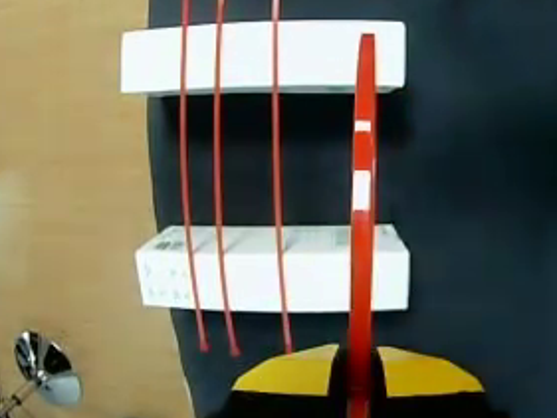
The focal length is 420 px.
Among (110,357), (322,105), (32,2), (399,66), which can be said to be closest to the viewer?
(399,66)

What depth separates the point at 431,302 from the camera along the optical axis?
515mm

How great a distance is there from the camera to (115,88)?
4.265 ft

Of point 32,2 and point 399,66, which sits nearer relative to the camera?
point 399,66

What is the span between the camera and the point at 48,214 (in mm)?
1436

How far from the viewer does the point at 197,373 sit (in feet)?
1.875

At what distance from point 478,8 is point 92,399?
1.945m

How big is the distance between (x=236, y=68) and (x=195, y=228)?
0.717ft

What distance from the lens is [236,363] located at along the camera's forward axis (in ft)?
1.825

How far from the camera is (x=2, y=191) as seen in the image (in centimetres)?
144.9

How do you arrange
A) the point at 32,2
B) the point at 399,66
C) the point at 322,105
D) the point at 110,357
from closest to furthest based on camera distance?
1. the point at 399,66
2. the point at 322,105
3. the point at 32,2
4. the point at 110,357

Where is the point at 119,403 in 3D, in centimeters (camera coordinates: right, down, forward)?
(-71.4, 83.2, 158.7)

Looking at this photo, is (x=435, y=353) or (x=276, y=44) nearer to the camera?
(x=276, y=44)

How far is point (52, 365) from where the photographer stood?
1.575m

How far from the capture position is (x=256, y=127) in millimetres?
495

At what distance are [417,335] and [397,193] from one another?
200 mm

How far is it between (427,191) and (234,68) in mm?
272

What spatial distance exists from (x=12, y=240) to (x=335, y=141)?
156.5cm

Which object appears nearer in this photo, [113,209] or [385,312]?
[385,312]

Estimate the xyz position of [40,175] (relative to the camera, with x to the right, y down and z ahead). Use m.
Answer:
(-0.911, -0.101, 1.407)

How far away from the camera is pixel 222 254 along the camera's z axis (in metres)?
0.411

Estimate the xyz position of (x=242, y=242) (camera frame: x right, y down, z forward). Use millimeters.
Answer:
(-39, 36, 449)

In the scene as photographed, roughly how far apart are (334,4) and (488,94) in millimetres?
219
